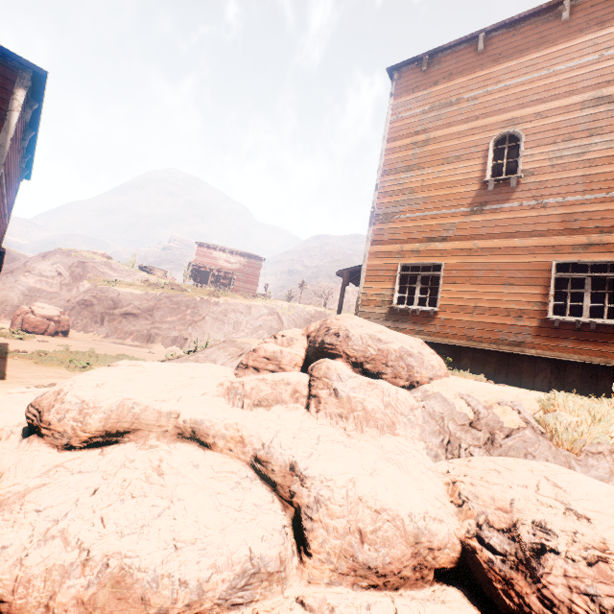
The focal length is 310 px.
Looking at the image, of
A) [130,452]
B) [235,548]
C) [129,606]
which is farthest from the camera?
[130,452]

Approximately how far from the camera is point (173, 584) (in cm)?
194

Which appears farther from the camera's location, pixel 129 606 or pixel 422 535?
pixel 422 535

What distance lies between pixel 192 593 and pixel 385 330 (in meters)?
4.27

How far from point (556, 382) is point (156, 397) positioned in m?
8.72

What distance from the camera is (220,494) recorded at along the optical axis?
2.65 m

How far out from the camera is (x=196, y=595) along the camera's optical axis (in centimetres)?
195

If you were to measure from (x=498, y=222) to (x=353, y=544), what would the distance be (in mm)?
9215

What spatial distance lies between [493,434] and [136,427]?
3901 millimetres

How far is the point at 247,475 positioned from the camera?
2873 mm

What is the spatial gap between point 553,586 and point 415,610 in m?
0.90

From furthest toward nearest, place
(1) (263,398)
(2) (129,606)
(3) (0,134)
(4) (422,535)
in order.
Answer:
(3) (0,134), (1) (263,398), (4) (422,535), (2) (129,606)

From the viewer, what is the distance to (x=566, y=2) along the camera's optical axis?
8750 mm

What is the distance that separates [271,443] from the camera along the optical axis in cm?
304

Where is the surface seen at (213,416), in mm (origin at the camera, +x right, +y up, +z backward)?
(-999, -1173, -3277)

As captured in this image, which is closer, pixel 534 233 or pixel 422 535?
pixel 422 535

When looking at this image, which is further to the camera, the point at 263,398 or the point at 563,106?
the point at 563,106

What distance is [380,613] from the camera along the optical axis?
82.4 inches

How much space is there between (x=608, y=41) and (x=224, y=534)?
13550mm

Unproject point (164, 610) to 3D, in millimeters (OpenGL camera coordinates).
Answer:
(-867, -1849, -1869)

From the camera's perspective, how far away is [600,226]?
745cm

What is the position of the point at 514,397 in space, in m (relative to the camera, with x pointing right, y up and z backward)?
(2.81, -1.23, -4.15)

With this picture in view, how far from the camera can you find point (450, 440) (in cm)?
370
